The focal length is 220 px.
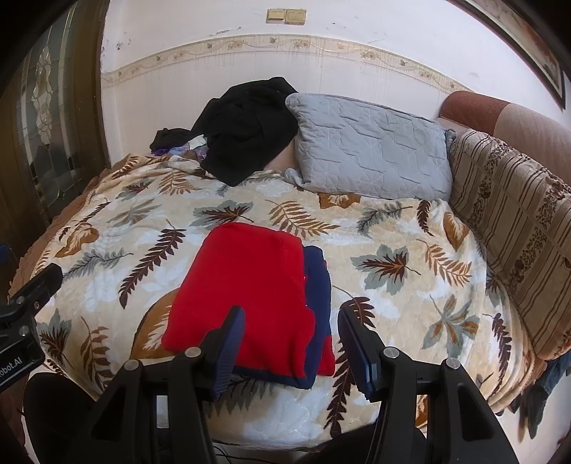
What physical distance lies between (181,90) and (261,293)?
111.0 cm

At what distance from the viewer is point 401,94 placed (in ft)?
2.403

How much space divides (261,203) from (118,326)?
0.429 m

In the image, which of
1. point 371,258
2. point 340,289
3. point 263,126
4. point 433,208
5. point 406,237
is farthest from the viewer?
point 263,126

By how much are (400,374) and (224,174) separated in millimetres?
678

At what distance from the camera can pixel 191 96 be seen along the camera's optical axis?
0.796 m

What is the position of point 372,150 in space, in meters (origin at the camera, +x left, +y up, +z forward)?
(-0.251, 0.308, 0.581)

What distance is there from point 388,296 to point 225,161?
1.984 ft

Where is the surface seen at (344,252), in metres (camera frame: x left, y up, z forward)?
(-0.112, -0.001, 0.441)

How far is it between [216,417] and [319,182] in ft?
1.863

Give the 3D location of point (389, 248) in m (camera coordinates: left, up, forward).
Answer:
(-0.226, 0.007, 0.461)

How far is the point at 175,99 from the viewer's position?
0.799 metres

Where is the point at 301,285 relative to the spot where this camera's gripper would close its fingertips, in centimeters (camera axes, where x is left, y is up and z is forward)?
(-1.5, -1.0, 17.0)

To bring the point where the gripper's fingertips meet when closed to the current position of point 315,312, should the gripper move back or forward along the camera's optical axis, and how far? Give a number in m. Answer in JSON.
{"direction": "forward", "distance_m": 0.123}

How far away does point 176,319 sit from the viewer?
0.725 feet

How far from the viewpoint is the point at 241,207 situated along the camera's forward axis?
532 millimetres

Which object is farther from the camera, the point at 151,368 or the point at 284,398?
the point at 284,398

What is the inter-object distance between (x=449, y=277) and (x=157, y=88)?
1.426m

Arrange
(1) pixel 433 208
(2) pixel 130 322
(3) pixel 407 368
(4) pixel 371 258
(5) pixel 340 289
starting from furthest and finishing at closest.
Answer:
(1) pixel 433 208, (4) pixel 371 258, (5) pixel 340 289, (2) pixel 130 322, (3) pixel 407 368

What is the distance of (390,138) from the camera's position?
1.924ft

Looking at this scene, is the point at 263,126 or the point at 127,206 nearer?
the point at 127,206

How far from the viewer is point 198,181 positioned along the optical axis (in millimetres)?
614

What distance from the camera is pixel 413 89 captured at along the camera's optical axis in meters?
0.700

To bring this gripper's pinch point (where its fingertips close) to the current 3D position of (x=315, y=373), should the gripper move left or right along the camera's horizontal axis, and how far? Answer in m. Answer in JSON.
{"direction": "right", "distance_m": 0.028}

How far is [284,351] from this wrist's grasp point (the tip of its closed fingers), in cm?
11.1

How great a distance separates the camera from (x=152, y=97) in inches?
30.44

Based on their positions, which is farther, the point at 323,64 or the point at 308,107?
the point at 323,64
